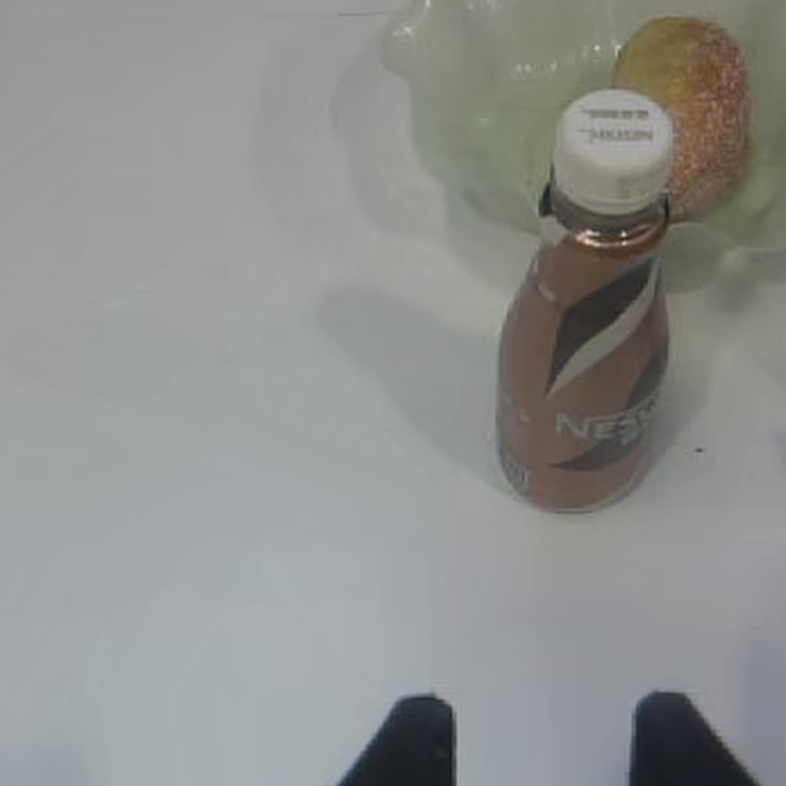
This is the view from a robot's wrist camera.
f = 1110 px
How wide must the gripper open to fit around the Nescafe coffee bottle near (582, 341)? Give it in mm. 46
